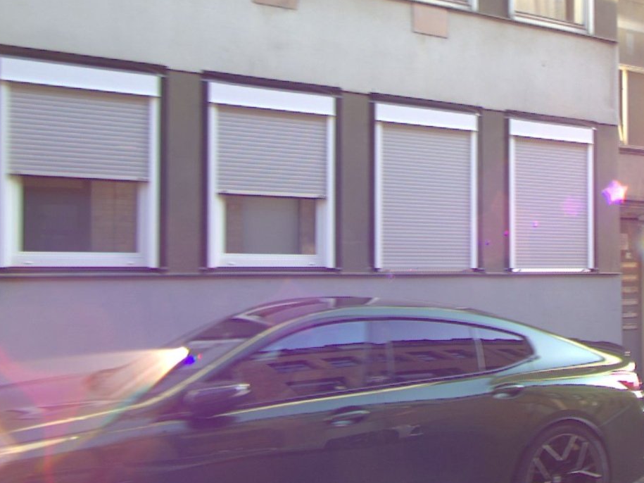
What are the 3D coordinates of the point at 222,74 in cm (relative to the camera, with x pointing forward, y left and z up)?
(641, 85, 142)

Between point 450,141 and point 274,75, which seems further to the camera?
point 450,141

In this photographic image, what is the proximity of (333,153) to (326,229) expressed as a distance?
69 centimetres

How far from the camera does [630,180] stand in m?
8.96

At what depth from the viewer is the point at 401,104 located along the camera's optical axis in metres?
7.03

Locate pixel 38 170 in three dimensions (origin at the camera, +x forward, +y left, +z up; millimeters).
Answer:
(6003, 2226, 539)

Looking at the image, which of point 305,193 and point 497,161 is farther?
point 497,161

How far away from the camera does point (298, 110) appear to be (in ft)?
21.9

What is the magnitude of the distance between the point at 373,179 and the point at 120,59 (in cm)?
244

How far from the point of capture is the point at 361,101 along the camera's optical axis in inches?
272

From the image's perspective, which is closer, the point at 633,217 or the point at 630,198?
the point at 630,198

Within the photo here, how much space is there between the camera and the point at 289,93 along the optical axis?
6638 millimetres

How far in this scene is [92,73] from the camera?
614cm

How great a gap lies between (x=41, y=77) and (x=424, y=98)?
344cm

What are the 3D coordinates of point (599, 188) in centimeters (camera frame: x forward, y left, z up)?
(782, -327, 61)

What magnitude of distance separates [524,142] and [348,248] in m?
2.38

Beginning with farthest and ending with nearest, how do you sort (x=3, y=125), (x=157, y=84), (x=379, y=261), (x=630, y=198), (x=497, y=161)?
1. (x=630, y=198)
2. (x=497, y=161)
3. (x=379, y=261)
4. (x=157, y=84)
5. (x=3, y=125)

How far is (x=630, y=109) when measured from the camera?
10.7 m

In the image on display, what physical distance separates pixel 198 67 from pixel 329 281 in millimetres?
2194

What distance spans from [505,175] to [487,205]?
42 cm

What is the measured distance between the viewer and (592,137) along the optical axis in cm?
776

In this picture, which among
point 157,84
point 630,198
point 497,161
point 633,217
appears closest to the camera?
point 157,84

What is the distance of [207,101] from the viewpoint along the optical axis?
6427mm
